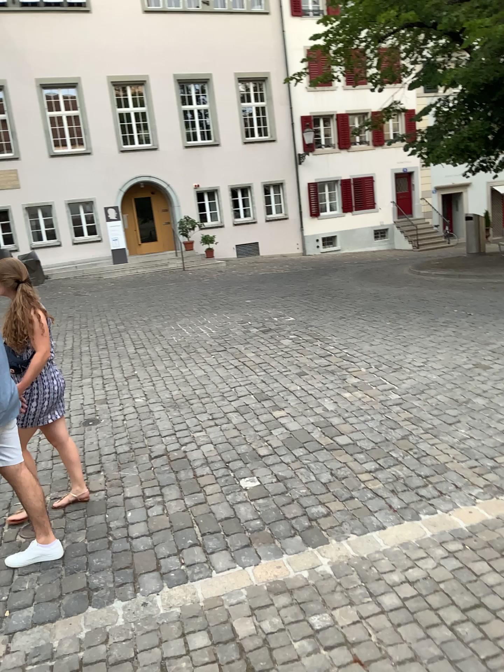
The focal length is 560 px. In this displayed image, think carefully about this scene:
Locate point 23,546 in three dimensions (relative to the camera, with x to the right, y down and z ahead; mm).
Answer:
(-1368, 1264, 3342)

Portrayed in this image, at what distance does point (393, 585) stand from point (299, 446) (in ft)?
5.51

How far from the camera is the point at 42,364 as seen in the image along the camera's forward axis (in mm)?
3500

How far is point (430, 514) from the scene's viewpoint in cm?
324

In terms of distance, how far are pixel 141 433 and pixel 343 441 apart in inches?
67.8

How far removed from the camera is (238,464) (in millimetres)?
4086

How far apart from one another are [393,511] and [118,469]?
6.62ft

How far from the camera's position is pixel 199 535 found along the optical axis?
3.25 metres

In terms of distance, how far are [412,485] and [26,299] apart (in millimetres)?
2646

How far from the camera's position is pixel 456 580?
2.66 metres

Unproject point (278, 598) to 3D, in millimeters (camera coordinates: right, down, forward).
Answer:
(120, 1255, 2660)

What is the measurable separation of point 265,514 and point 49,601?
50.1 inches

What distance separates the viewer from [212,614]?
2.60 meters

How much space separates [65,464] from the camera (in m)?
3.70

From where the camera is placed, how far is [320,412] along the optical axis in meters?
4.88

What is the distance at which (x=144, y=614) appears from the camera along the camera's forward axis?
2643mm

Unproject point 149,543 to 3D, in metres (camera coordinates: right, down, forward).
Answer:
(-0.59, 1.20, 3.21)
